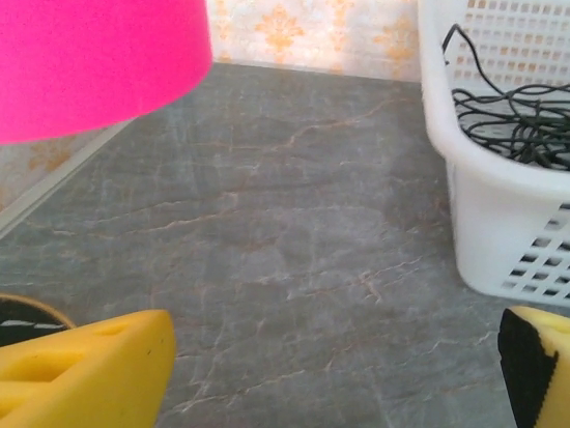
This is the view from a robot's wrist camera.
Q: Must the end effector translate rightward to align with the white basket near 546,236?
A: yes
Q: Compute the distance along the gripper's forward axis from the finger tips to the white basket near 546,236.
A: 0.069 m
